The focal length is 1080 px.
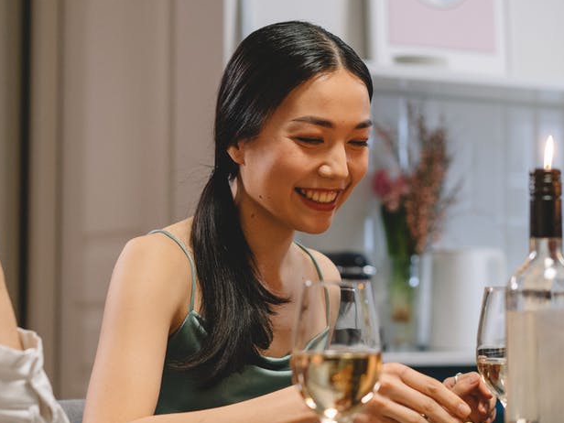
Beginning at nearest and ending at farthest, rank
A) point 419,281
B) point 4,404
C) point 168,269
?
point 4,404
point 168,269
point 419,281

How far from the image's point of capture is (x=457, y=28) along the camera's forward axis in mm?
3650

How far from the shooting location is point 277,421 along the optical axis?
1320 mm

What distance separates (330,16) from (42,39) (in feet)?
4.49

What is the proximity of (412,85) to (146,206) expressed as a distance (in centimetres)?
102

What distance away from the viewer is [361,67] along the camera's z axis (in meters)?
1.84

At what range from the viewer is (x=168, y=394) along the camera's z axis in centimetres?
173

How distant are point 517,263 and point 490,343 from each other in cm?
274

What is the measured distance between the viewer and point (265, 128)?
5.77 feet

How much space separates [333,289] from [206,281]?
31.3 inches

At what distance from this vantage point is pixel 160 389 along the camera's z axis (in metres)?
1.74

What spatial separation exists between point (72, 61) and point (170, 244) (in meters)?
2.73

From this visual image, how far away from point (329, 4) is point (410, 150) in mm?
555

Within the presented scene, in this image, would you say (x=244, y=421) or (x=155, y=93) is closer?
(x=244, y=421)

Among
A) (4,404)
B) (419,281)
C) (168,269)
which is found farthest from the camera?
(419,281)

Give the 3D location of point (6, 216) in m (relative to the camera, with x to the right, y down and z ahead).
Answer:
(-1.08, 0.02, 4.36)

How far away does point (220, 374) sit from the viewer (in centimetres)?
172

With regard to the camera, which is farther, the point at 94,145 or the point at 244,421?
the point at 94,145

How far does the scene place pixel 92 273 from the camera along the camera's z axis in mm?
4096

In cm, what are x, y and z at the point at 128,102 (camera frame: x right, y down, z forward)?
(-55, -39, 395)

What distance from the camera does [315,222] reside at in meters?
1.77

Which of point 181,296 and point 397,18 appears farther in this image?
point 397,18

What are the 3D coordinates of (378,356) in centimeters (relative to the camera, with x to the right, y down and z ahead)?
(8, 13, 94)
